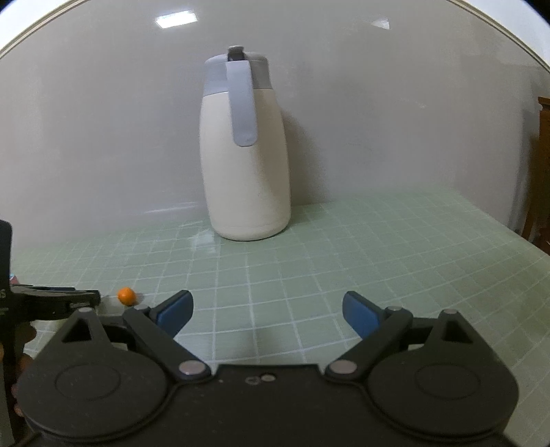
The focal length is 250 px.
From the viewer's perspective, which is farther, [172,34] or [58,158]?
[58,158]

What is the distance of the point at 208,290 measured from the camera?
27.2 cm

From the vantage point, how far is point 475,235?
0.32 m

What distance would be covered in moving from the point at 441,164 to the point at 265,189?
44.4 cm

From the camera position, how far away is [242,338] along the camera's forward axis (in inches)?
8.21

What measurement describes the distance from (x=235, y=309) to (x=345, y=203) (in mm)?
322

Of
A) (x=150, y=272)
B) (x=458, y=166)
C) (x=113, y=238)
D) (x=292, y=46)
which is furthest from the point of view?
(x=458, y=166)

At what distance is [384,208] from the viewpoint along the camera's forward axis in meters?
0.44

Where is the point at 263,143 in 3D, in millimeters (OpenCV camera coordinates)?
(-9, -114, 308)

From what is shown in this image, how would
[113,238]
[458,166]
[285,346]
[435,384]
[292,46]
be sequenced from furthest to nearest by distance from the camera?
[458,166]
[113,238]
[292,46]
[285,346]
[435,384]

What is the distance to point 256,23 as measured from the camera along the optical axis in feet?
1.10

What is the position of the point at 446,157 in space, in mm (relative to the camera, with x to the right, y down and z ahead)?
(416, -180, 478)

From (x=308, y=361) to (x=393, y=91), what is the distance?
0.49 metres

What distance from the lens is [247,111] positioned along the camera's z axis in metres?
0.25

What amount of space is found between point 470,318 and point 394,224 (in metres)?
0.22

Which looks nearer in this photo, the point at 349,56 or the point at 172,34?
the point at 172,34

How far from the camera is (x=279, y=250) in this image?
340 millimetres

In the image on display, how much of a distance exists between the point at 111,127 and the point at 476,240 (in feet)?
2.19

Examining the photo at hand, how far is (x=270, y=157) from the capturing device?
321mm

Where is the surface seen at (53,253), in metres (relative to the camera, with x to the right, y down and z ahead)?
(-0.424, 0.038, 0.367)

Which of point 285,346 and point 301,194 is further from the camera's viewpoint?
point 301,194

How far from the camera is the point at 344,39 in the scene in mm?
358

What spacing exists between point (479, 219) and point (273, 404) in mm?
529
